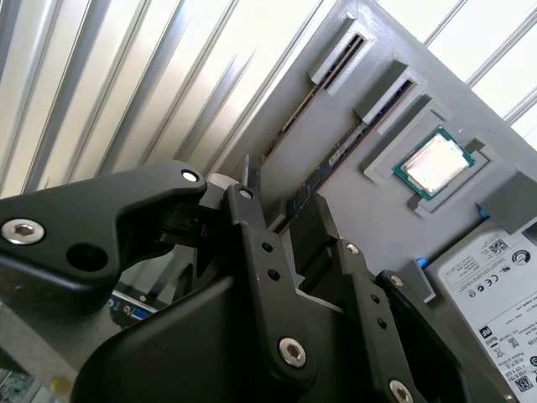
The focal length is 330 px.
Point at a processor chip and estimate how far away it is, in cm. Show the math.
Location: (435, 163)
Opposite edges: (411, 186), (456, 144)
Size in the image = √((456 - 411)² + (186 - 144)²) = 62 px
Actual size ≈ 3.6 cm
Distance from the camera = focal length × actual size / size in the image = 330 × 3.6 / 62 = 19.2 cm
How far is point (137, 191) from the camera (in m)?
0.086
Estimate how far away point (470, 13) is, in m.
0.181
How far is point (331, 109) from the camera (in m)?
0.202
